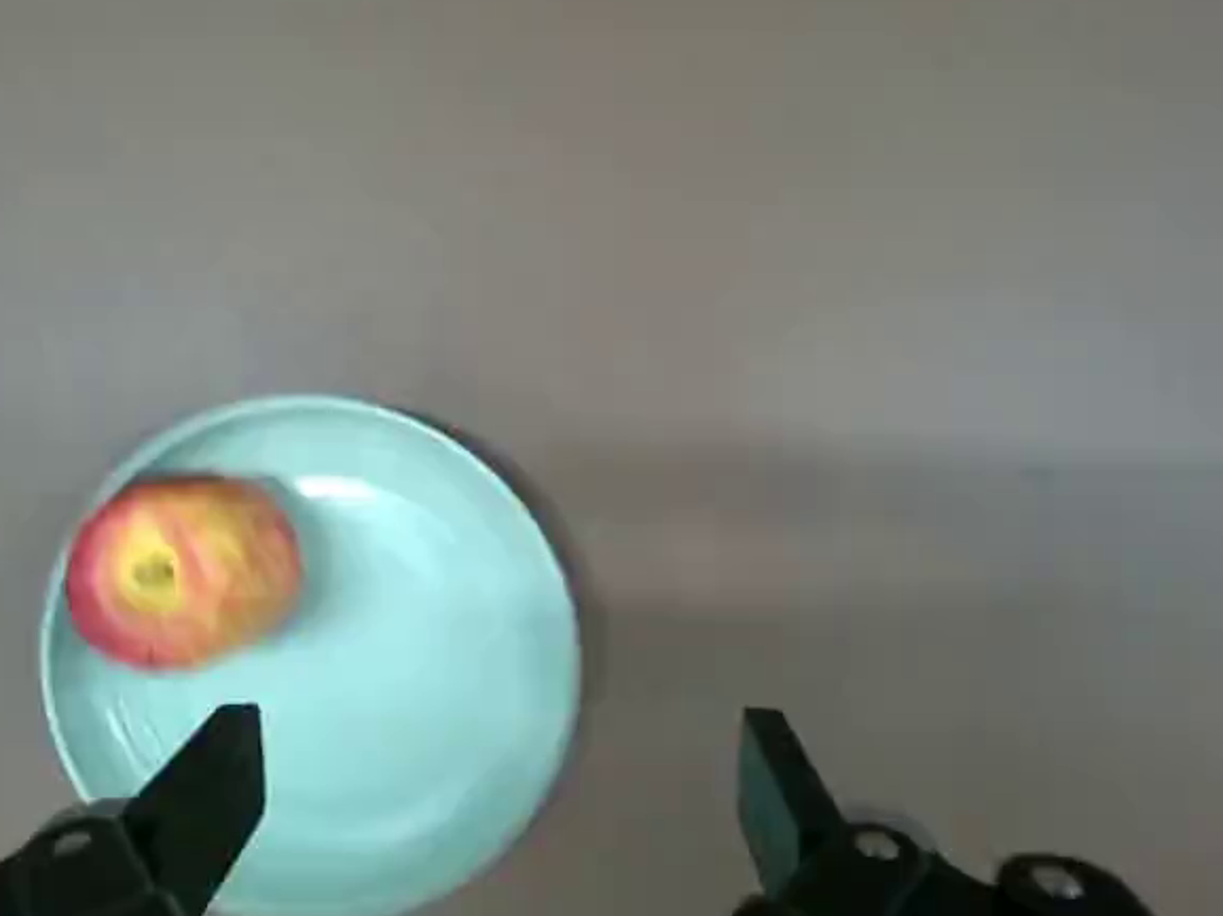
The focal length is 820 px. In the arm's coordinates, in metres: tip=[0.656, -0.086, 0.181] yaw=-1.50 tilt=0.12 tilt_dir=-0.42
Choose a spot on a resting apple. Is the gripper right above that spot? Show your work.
Resting apple: pixel (187, 563)
Going straight down, the gripper lands at: (511, 575)
Offset right in the picture ≈ -0.107 m
Offset up in the picture ≈ 0.012 m
Picture right, in the arm's axes = (cos(yaw), sin(yaw)) = (cos(-1.50), sin(-1.50)) = (0.071, -0.997)
Picture up, in the arm's axes = (-sin(yaw), cos(yaw)) = (0.997, 0.071)
Move = offset right × picture right + offset up × picture up = -0.107 × (0.071, -0.997) + 0.012 × (0.997, 0.071) = (0.004, 0.108) m
Goal = tip + move = (0.656, -0.086) + (0.004, 0.108) = (0.660, 0.022) m
Length of the move = √(0.004² + 0.108²) = 0.108 m
Lined up (within 0.02 m)? 0.108 ≥ 0.02, so no
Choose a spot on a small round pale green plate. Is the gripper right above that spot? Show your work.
Small round pale green plate: pixel (415, 690)
Going straight down, the gripper lands at: (511, 575)
Offset right in the picture ≈ -0.037 m
Offset up in the picture ≈ -0.047 m
Picture right, in the arm's axes = (cos(yaw), sin(yaw)) = (cos(-1.50), sin(-1.50)) = (0.071, -0.997)
Picture up, in the arm's axes = (-sin(yaw), cos(yaw)) = (0.997, 0.071)
Move = offset right × picture right + offset up × picture up = -0.037 × (0.071, -0.997) + (-0.047) × (0.997, 0.071) = (-0.049, 0.034) m
Goal = tip + move = (0.656, -0.086) + (-0.049, 0.034) = (0.607, -0.052) m
Length of the move = √((-0.049)² + 0.034²) = 0.060 m
Lined up (within 0.02 m)? 0.060 ≥ 0.02, so no
